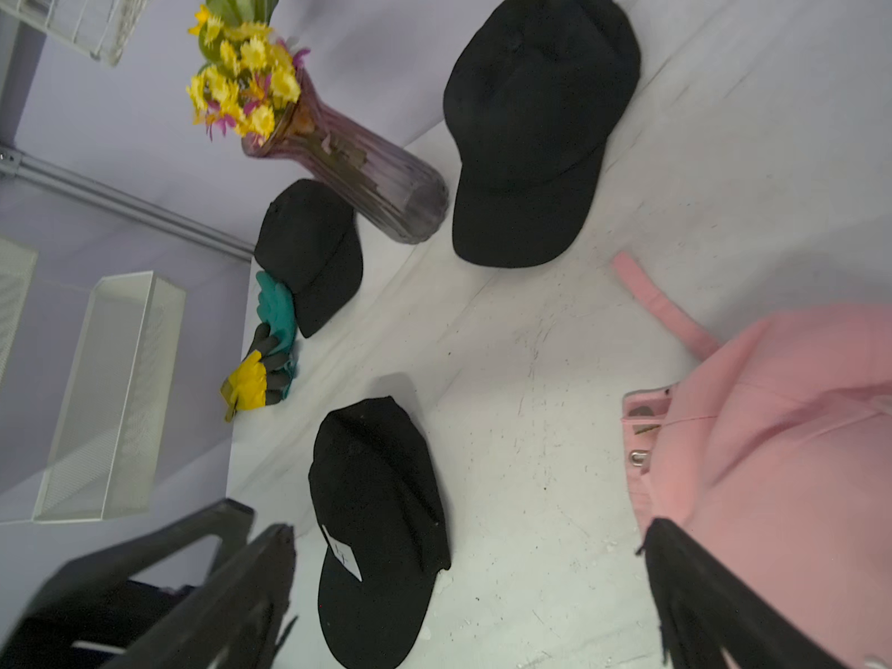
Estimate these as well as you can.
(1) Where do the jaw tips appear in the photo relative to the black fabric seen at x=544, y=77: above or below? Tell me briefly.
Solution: The jaw tips appear below the black fabric seen at x=544, y=77 in the photo.
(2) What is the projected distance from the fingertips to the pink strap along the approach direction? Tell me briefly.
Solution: 19.4 centimeters or so.
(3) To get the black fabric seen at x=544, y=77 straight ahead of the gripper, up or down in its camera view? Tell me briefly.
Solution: Move the hand up.
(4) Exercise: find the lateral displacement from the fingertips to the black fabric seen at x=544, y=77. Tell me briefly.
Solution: That's 6.7 centimeters to the right.
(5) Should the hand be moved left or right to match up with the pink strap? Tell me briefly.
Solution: I'm going with right.
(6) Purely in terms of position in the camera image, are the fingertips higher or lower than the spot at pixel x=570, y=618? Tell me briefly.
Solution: In the camera image, the fingertips appear higher than the spot at pixel x=570, y=618.
